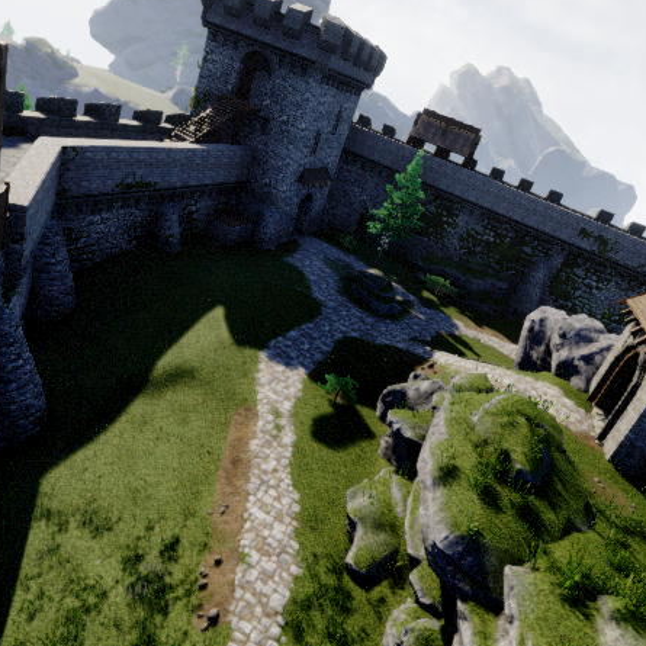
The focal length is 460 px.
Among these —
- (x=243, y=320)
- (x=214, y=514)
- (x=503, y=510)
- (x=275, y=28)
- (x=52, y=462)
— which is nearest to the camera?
(x=503, y=510)

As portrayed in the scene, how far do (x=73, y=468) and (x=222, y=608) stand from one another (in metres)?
8.07

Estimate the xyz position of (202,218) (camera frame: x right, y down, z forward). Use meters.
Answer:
(-8.88, -7.96, 34.55)

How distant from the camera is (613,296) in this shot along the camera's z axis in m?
41.0

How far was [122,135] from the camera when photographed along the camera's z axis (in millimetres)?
28808

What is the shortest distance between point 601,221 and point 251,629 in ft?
146

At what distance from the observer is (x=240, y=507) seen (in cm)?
1638

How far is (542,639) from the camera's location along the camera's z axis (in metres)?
10.2

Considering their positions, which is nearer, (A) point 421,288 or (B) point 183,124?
(B) point 183,124

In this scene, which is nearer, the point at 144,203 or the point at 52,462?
the point at 52,462

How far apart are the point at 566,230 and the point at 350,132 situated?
74.8 feet

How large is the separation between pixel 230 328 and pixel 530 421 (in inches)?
617

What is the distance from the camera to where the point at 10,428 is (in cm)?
1785

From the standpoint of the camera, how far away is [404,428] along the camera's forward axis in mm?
18351

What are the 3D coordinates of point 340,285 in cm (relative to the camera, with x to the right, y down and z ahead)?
(140, -302, 3490)

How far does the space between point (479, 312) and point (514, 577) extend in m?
30.4

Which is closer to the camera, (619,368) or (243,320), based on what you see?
(619,368)

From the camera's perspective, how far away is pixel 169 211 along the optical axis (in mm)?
29828

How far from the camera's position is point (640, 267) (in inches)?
1530

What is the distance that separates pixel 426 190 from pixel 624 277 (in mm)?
19762

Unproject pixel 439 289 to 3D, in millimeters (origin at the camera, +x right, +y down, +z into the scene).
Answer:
(10245, -3087, 39963)

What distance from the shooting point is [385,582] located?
50.0 ft

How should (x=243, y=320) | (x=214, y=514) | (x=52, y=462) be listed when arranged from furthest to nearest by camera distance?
(x=243, y=320) > (x=52, y=462) > (x=214, y=514)
